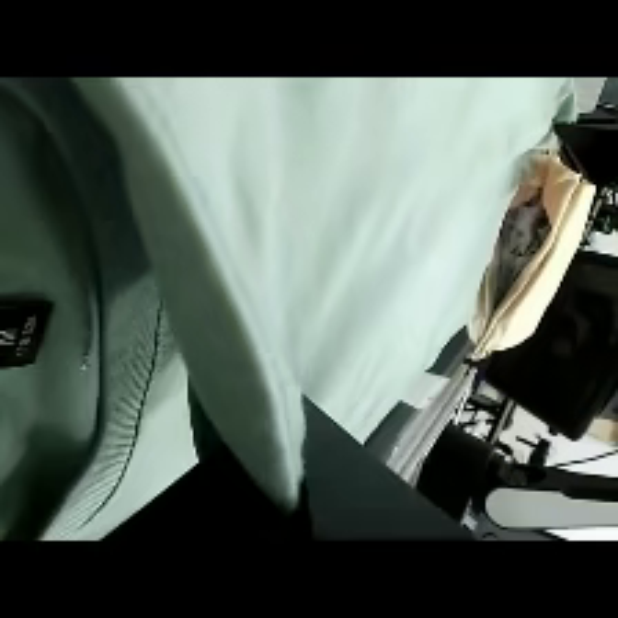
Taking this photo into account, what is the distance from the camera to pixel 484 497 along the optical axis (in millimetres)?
842

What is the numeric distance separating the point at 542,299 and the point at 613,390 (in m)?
0.940

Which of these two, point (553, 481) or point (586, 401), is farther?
point (586, 401)

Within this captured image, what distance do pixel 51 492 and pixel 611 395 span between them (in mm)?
1896

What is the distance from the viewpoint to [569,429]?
1.839 metres

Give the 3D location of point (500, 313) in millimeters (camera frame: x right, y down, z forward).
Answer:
(320, -10, 997)

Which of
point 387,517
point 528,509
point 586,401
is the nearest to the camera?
point 387,517

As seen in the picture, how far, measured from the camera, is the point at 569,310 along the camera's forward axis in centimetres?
181.2

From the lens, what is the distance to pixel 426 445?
84.5cm

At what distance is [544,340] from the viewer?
184.6 centimetres

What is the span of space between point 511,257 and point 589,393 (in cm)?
100.7

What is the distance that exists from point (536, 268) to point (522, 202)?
9.7 centimetres

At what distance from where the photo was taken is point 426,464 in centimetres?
85.9

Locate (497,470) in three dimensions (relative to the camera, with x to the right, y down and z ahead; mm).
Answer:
(268, 193, 847)

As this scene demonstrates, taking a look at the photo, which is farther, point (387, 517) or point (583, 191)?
point (583, 191)

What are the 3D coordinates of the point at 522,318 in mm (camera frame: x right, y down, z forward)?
(363, -2, 1025)

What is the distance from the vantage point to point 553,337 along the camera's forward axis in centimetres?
183.5

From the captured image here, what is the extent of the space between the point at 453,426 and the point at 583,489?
17.5 cm

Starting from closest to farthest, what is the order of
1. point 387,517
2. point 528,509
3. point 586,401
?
point 387,517 → point 528,509 → point 586,401

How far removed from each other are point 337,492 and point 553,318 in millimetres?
1861

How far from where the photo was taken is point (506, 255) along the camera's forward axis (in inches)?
37.83

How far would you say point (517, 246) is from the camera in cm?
95.2
